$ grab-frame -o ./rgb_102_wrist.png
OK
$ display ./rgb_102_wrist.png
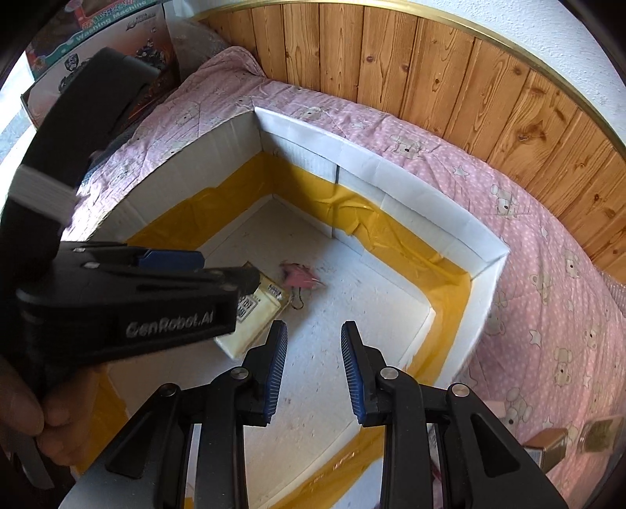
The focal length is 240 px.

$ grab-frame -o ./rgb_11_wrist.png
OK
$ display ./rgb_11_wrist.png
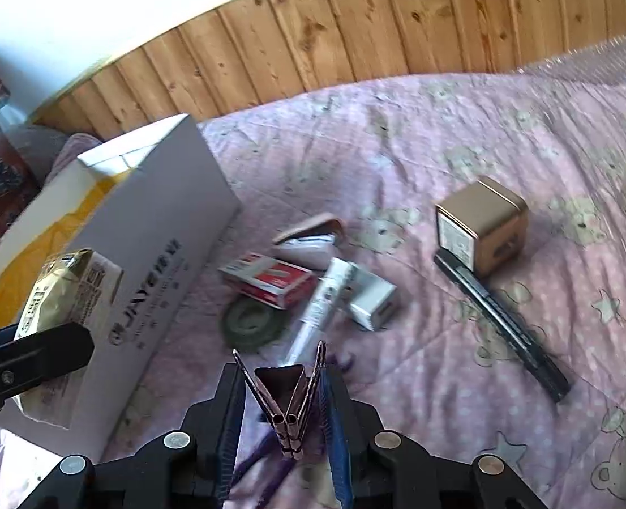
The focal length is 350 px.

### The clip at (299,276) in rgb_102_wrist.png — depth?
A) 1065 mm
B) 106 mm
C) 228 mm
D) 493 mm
C) 228 mm

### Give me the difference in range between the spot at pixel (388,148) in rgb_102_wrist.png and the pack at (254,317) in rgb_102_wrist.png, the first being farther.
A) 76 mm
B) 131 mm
B) 131 mm

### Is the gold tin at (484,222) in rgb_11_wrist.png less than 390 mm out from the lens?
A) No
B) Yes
B) Yes

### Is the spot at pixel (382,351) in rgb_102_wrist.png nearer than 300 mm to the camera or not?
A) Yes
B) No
A) Yes

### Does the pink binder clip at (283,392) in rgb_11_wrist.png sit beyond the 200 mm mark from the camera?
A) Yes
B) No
B) No

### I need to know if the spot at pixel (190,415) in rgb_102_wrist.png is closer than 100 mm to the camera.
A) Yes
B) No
A) Yes

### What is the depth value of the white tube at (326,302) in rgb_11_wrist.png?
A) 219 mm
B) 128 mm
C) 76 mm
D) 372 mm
A) 219 mm

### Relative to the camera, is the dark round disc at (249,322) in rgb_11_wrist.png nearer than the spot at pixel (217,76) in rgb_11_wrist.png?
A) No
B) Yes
B) Yes

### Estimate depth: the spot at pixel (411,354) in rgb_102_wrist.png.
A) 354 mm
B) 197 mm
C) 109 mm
B) 197 mm

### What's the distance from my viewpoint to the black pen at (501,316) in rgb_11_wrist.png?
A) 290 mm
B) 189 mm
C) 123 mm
B) 189 mm

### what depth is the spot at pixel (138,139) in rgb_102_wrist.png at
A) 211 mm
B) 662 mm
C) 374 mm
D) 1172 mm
C) 374 mm

